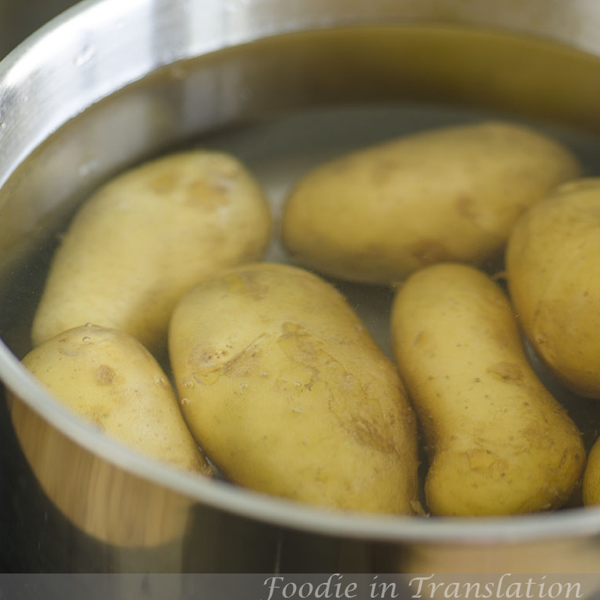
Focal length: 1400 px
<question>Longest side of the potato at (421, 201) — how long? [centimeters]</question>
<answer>Approx. 7.2 cm.</answer>
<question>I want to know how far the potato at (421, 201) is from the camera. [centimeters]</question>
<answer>Approx. 33.7 cm.</answer>
